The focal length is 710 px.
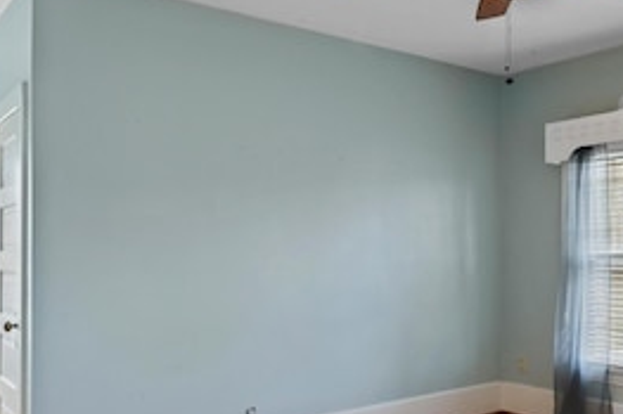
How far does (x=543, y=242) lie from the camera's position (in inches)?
214

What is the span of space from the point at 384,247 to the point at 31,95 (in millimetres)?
2440

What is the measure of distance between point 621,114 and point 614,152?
34 centimetres

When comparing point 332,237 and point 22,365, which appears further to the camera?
point 332,237

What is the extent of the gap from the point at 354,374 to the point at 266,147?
1680 mm

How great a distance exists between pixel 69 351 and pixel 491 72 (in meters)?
3.85

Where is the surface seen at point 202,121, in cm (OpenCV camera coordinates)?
(-61, -50, 443)

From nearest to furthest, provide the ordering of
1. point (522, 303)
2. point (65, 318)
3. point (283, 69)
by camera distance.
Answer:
point (65, 318)
point (283, 69)
point (522, 303)

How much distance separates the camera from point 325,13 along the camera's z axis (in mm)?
4501

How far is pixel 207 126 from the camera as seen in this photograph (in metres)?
4.44

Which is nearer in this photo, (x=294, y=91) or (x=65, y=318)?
(x=65, y=318)

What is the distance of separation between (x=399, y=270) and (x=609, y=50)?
2267mm

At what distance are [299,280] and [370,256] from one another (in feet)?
2.05

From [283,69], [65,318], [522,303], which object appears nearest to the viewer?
[65,318]

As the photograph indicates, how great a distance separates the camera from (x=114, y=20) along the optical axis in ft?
13.7

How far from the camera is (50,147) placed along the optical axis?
157 inches

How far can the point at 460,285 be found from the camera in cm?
556

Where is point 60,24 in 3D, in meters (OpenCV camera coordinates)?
(-1.27, -0.94, 4.04)

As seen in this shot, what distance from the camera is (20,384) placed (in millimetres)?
3979

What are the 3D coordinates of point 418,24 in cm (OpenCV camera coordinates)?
(73, -119, 467)

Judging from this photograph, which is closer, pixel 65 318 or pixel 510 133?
pixel 65 318

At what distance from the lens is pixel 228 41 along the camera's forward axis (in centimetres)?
455

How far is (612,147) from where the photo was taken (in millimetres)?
4908
